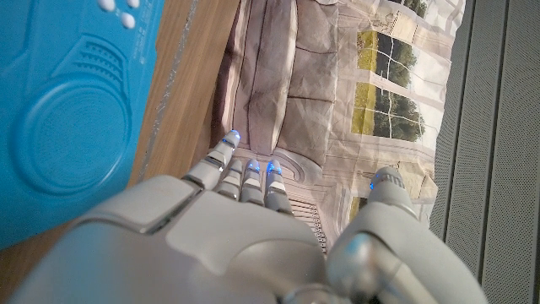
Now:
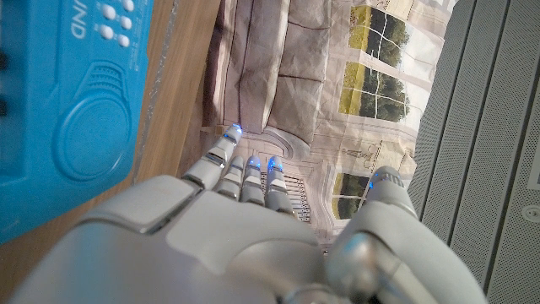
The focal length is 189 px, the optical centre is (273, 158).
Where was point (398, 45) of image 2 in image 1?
[406, 66]
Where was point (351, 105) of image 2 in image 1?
[364, 124]
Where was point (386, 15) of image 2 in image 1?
[392, 39]
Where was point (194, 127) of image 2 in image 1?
[201, 149]
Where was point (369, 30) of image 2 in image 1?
[377, 52]
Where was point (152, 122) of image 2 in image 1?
[157, 139]
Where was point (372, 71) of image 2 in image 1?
[383, 91]
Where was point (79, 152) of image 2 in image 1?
[54, 153]
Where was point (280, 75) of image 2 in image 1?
[289, 96]
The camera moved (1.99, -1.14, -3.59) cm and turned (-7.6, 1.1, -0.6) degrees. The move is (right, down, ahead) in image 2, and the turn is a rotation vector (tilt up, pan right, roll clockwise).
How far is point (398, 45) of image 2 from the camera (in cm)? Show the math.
In image 1: (406, 66)
Lens distortion: small, but non-square pixels can throw off triangulation
Depth ≈ 65.9 cm
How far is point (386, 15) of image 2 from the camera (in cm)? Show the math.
In image 1: (392, 39)
Lens distortion: small, but non-square pixels can throw off triangulation
Depth ≈ 62.5 cm
